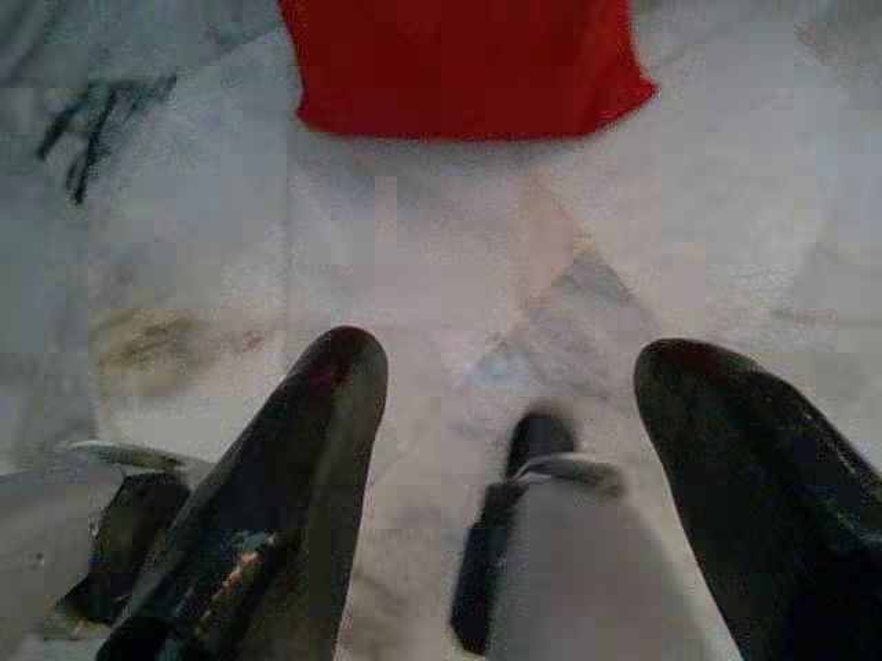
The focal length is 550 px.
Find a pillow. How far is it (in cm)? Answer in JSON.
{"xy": [462, 61], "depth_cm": 49.6}
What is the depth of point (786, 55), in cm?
57.2
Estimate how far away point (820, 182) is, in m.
0.565
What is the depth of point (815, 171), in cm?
56.6
